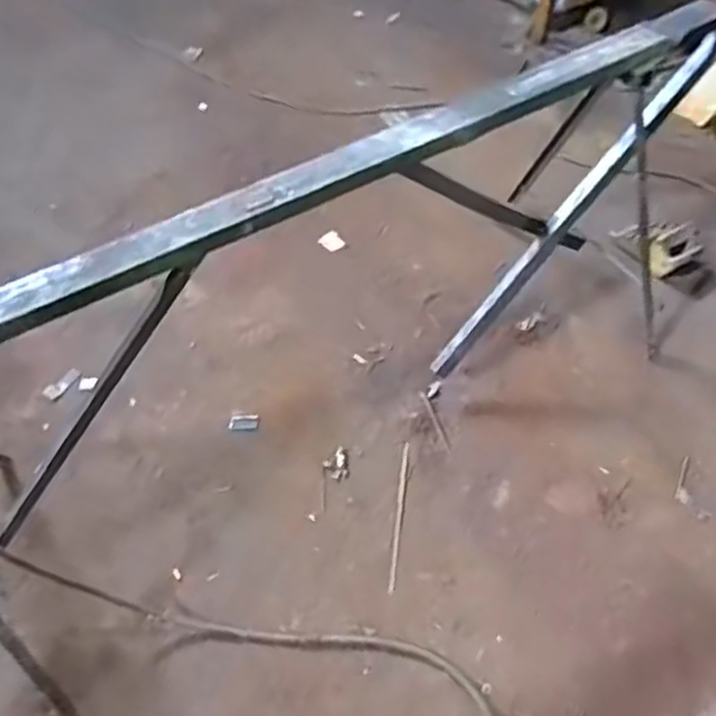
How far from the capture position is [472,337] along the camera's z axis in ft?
5.411

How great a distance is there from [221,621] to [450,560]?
507 mm

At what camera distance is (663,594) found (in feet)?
4.444

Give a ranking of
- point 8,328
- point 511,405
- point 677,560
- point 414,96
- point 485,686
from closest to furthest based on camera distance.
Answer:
1. point 8,328
2. point 485,686
3. point 677,560
4. point 511,405
5. point 414,96

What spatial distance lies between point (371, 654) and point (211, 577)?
15.20 inches

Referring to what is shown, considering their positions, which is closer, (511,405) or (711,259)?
(511,405)

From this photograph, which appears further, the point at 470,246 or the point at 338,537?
the point at 470,246

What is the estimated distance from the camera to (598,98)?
1.635m

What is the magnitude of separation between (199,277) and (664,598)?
147.7 cm

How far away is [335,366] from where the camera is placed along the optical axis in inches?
71.32

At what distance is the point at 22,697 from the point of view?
4.334 ft

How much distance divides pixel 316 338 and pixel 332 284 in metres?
0.212

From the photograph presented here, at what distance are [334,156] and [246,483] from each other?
80.6 cm

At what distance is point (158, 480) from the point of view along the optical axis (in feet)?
5.275

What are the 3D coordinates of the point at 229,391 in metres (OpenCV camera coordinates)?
(-0.345, 0.091, 1.777)

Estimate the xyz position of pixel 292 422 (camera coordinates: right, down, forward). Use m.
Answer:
(-0.169, 0.166, 1.710)

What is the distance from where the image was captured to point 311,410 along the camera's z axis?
5.671ft

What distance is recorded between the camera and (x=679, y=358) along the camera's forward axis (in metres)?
1.752

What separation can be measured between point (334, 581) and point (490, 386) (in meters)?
0.642

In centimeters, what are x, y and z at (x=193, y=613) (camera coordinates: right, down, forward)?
(-35.2, 54.5, 141.6)

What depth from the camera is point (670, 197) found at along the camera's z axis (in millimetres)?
2051

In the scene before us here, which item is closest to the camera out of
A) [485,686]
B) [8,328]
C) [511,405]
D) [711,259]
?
[8,328]

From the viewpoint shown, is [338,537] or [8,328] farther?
[338,537]
